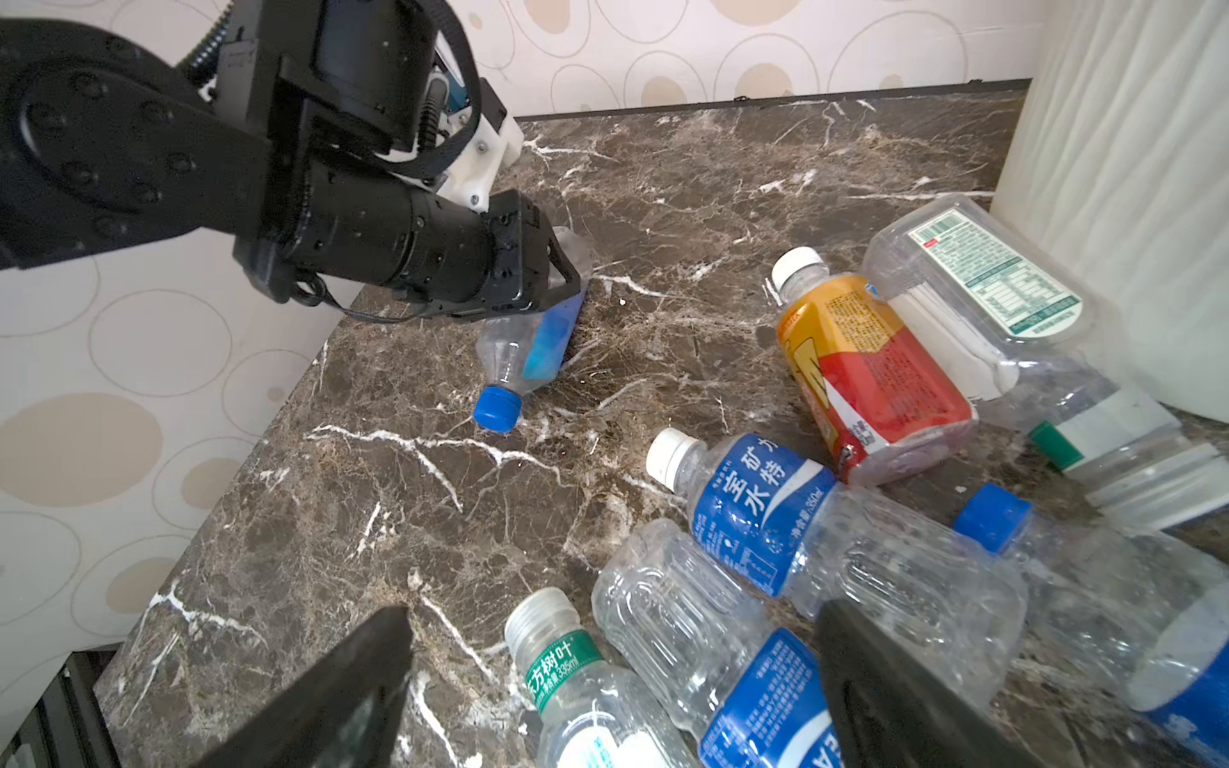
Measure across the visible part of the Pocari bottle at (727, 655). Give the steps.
Physical size ≈ 5.7 cm
Edge pixels: (662, 704), (770, 623)
Size in pixels = sqrt((770 - 662)^2 + (704 - 623)^2) = 135 px
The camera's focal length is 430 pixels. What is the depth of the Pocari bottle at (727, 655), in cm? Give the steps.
Distance = focal length * physical size / size in pixels = 430 * 5.7 / 135 = 18.2 cm
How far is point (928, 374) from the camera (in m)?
0.197
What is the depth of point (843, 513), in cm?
18.4
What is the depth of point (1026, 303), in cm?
19.1
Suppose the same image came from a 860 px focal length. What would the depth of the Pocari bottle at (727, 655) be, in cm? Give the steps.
Distance = focal length * physical size / size in pixels = 860 * 5.7 / 135 = 36.3 cm
